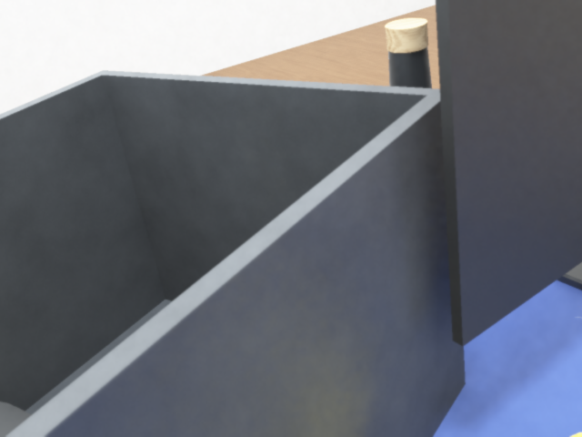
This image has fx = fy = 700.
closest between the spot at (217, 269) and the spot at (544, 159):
The spot at (217, 269)
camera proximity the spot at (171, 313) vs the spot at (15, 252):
The spot at (171, 313)
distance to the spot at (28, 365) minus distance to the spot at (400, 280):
16 centimetres
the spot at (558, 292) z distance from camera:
58 centimetres
